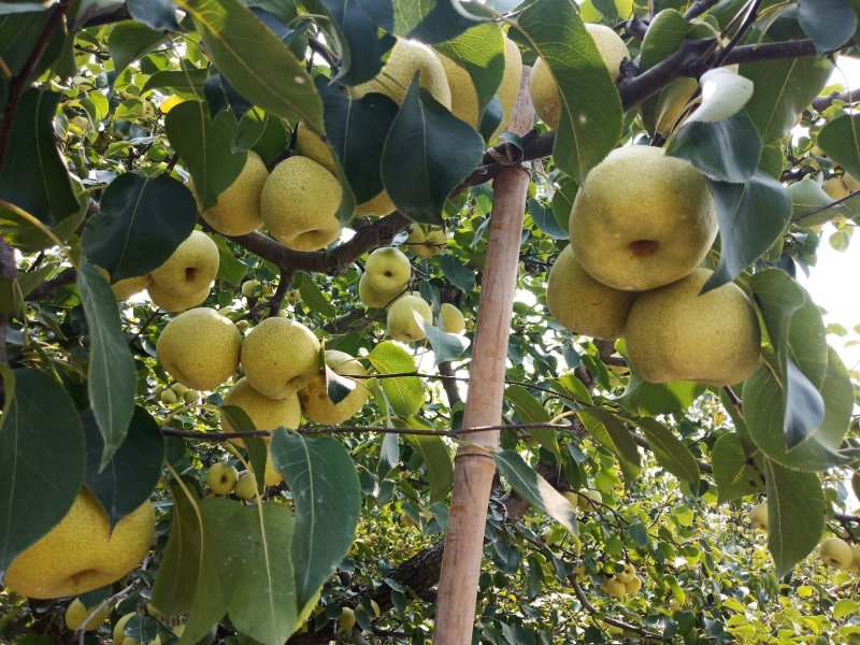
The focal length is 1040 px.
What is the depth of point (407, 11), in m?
0.458
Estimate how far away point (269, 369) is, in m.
0.758
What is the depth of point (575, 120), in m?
0.537
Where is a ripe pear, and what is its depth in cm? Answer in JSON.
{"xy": [83, 552], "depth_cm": 56.4}
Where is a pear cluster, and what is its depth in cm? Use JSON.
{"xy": [651, 272], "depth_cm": 58.1}
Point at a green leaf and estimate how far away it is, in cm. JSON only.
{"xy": [108, 361], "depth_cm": 45.6}
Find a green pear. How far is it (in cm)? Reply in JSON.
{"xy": [642, 219], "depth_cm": 55.7}
